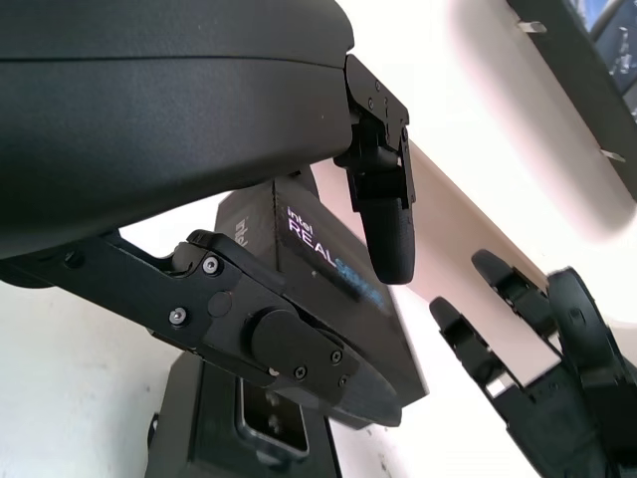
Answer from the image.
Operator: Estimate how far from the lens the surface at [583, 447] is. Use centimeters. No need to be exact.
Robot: 22
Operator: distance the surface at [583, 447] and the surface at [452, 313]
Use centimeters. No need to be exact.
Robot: 12
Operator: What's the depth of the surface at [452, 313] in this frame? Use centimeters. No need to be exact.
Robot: 32
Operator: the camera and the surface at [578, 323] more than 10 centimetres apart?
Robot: yes
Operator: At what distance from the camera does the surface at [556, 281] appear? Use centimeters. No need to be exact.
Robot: 23
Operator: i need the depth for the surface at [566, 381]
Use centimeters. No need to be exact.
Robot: 24
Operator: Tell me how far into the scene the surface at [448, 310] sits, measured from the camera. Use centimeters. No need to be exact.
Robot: 33
